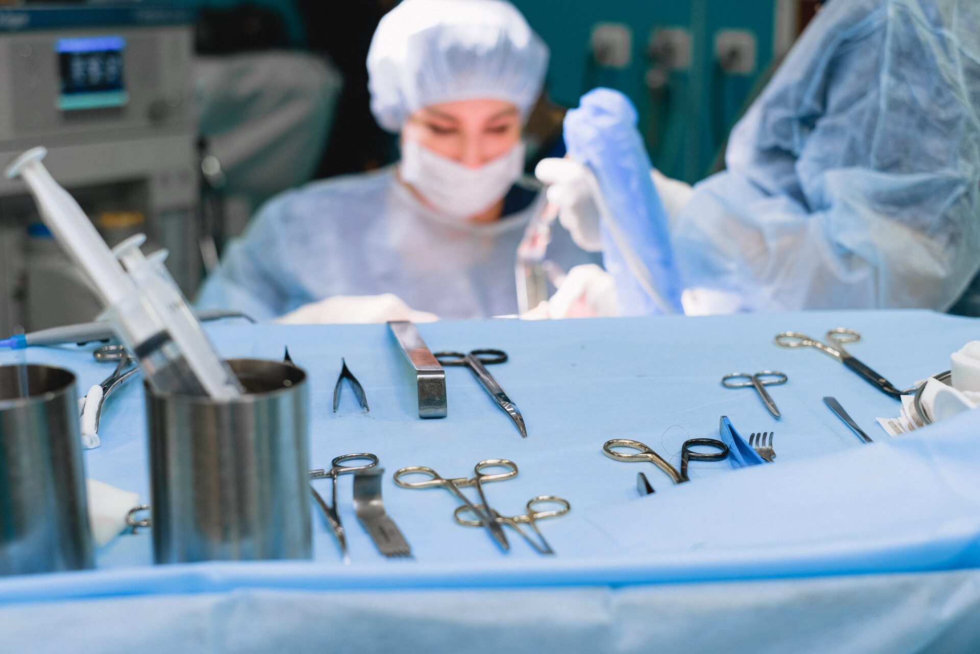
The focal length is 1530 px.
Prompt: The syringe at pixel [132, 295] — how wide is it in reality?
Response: About 35 millimetres

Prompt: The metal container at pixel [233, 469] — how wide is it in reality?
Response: About 83 millimetres

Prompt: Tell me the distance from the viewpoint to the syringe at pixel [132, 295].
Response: About 760 millimetres

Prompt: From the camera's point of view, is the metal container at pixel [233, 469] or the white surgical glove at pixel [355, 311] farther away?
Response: The white surgical glove

